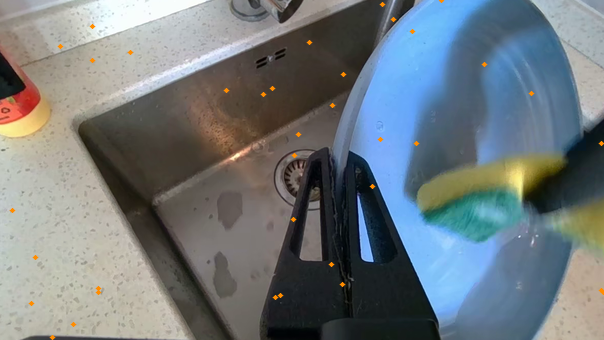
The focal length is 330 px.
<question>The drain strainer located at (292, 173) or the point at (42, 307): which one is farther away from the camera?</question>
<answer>the drain strainer located at (292, 173)</answer>
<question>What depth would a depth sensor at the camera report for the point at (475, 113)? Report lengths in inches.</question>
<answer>8.2 in</answer>
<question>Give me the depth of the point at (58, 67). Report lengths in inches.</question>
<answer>14.4 in</answer>
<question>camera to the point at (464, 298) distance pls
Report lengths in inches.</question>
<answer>7.9 in</answer>
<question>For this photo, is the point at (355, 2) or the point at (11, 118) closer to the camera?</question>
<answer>the point at (11, 118)</answer>
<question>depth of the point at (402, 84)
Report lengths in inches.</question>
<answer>6.7 in</answer>
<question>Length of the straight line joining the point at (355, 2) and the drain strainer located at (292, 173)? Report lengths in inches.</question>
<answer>11.1 in</answer>
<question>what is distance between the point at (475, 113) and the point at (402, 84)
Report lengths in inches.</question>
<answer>2.7 in</answer>
